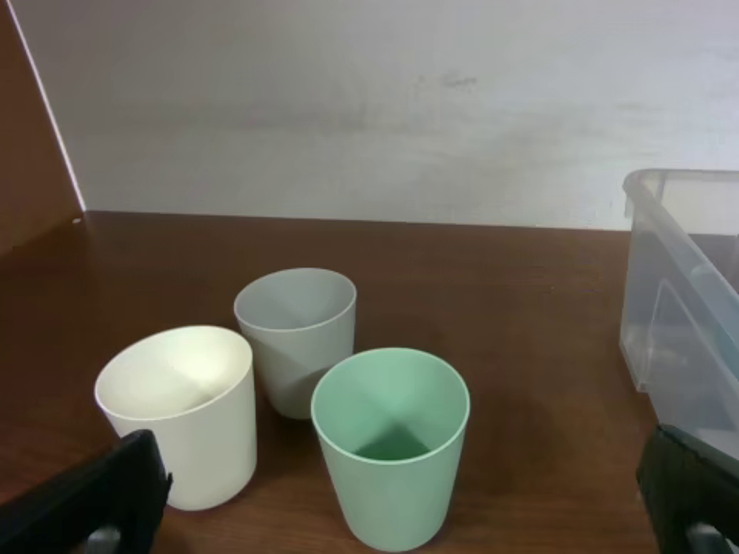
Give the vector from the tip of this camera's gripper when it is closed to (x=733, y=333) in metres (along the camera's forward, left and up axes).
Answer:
(0.098, -0.143, 0.011)

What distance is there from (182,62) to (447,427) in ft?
1.80

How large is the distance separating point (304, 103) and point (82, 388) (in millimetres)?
384

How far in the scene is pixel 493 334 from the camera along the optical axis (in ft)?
1.37

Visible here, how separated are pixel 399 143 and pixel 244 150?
7.85 inches

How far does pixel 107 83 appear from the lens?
2.116 ft

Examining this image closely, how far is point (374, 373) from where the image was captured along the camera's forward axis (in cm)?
27.6

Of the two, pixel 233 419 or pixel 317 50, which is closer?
pixel 233 419

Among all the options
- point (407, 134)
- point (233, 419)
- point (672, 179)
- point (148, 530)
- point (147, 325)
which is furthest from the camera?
point (407, 134)

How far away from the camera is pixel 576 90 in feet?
1.73

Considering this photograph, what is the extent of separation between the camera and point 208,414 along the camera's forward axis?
25.0 cm

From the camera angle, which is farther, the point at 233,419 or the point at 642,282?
the point at 642,282

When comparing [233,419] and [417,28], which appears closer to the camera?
[233,419]

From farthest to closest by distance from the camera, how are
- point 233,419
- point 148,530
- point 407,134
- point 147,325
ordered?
point 407,134, point 147,325, point 233,419, point 148,530

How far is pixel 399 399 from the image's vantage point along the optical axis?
284 mm

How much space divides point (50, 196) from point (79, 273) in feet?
0.61

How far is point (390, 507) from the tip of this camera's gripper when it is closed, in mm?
155

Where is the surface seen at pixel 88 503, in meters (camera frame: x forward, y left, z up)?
(0.076, 0.041, -0.033)

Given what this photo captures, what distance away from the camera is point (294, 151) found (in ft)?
2.07

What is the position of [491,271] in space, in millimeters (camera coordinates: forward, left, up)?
(513, -128, 6)

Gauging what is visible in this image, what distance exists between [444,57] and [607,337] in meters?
0.34

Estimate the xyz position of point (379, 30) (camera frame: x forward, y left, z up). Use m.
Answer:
(0.546, -0.012, 0.270)

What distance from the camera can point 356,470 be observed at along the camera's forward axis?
0.725 feet

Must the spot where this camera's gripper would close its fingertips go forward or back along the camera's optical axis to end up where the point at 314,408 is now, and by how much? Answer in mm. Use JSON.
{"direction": "forward", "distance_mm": 147}

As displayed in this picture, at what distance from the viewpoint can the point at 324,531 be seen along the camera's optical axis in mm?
271

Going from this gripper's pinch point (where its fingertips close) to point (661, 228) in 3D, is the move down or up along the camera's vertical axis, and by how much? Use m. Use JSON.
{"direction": "up", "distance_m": 0.063}

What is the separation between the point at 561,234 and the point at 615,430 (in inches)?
12.43
